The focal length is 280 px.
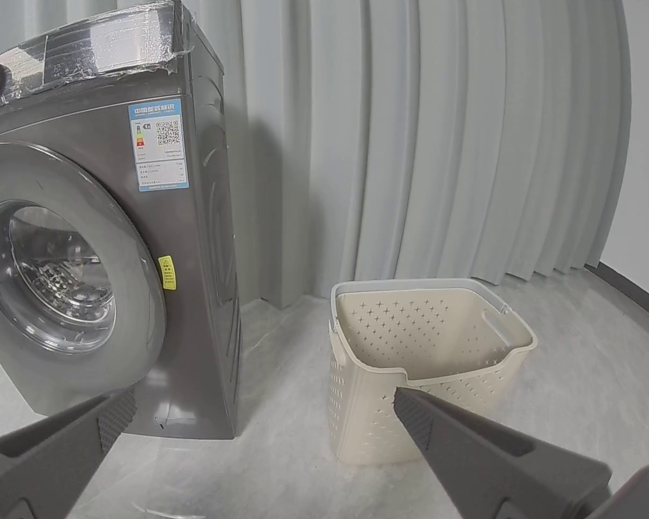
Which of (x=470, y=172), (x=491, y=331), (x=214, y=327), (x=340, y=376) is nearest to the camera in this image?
(x=214, y=327)

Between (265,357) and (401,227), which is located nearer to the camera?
(265,357)

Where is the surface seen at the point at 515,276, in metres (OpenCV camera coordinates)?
(1.022, 0.096, 1.390)

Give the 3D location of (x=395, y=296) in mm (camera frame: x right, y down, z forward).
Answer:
(165, 84, 651)

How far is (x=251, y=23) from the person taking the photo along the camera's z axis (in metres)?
0.659

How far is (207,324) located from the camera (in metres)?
0.405

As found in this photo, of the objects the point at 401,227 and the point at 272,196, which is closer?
the point at 272,196

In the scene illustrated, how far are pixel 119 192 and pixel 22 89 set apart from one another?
20.4 cm

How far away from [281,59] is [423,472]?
3.719 ft

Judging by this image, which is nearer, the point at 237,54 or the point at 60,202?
the point at 60,202

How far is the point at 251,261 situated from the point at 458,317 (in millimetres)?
698

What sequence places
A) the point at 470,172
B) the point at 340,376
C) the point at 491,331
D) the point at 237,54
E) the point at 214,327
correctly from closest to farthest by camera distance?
the point at 214,327 < the point at 340,376 < the point at 491,331 < the point at 237,54 < the point at 470,172

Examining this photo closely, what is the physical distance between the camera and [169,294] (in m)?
0.369

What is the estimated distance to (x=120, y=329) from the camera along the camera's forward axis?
15.03 inches

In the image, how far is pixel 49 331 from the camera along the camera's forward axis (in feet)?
1.225

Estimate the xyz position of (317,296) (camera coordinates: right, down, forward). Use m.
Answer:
(-0.028, 0.154, 1.161)

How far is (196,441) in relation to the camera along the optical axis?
1.823ft

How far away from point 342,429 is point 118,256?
51.1 centimetres

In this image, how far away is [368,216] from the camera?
1031mm

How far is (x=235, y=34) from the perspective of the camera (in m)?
0.666

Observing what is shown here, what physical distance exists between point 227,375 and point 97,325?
11.42 inches

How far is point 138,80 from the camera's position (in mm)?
237

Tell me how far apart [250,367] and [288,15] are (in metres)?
1.063
